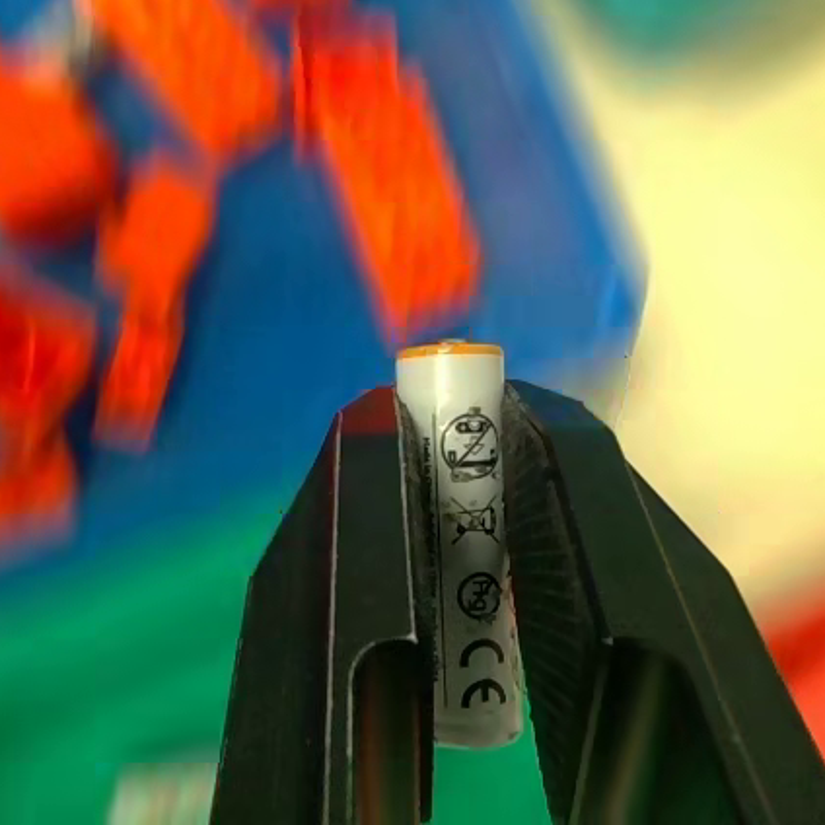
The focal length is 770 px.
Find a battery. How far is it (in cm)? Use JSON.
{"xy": [464, 543], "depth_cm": 8.9}
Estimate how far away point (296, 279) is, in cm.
21.3
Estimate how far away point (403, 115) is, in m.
0.222
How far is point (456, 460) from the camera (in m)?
0.090
